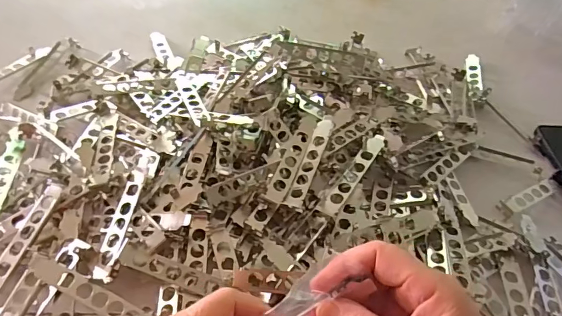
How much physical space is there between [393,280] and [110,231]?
0.25 meters

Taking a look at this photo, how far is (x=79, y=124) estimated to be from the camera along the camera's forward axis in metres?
0.48

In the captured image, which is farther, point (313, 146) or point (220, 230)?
point (313, 146)

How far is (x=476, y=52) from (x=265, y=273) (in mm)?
481

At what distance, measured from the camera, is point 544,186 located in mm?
492

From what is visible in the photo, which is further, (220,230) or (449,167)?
(449,167)

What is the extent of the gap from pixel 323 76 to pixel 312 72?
1.5cm

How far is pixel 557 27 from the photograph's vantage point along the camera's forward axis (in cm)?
63.2

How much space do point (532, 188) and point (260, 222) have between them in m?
0.31

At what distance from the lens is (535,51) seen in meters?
0.66

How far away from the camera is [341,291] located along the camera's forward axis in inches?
10.88

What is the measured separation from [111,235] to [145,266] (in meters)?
0.04

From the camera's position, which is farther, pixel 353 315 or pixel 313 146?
pixel 313 146

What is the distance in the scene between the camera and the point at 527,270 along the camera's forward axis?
0.41 metres

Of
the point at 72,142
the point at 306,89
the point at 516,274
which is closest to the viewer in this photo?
the point at 516,274

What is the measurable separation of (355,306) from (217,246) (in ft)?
0.52

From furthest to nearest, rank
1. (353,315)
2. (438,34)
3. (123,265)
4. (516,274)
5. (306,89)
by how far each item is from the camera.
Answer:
(438,34)
(306,89)
(516,274)
(123,265)
(353,315)

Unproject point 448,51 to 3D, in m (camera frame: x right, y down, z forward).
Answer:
(0.253, -0.161, 0.643)

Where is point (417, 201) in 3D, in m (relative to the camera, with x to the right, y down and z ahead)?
(0.142, 0.045, 0.442)

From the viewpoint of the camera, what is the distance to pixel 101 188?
41.2 cm

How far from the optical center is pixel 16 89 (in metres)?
0.52

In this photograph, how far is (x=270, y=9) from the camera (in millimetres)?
687

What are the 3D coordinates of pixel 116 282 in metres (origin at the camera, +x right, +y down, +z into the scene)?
(-0.144, 0.109, 0.371)
